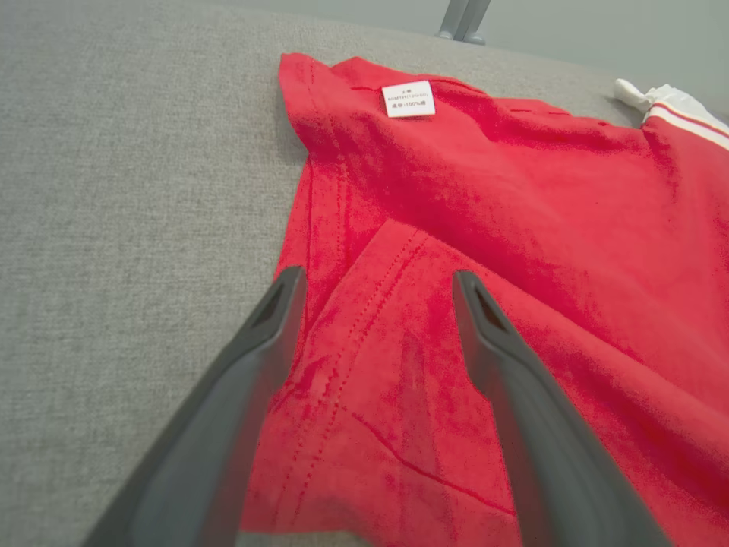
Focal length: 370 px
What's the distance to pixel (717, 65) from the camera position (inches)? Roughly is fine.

26 in

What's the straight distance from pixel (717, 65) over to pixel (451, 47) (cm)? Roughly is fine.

75 cm

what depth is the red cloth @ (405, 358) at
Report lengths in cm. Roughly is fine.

13 cm

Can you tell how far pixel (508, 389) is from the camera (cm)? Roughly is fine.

8 cm

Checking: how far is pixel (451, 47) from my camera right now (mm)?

276 mm

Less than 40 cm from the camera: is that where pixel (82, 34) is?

yes

